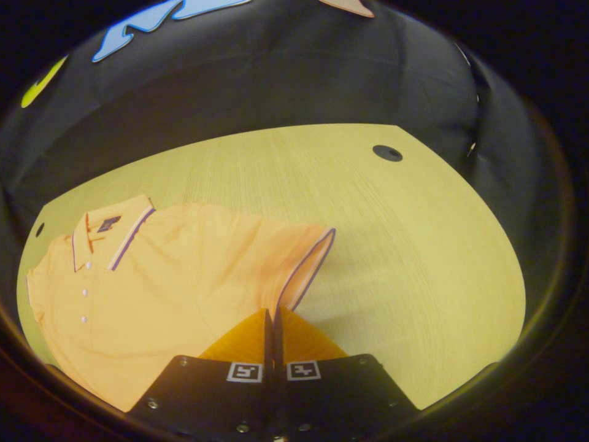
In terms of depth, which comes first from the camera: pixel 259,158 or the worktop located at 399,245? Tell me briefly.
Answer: The worktop located at 399,245, it seems.
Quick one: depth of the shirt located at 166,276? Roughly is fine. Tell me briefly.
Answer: Around 0.16 m.
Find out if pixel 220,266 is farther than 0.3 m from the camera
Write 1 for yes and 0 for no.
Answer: 0
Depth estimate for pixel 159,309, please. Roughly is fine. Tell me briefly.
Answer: Close to 0.13 m.
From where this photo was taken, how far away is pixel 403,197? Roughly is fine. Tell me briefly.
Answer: Depth: 0.23 m.
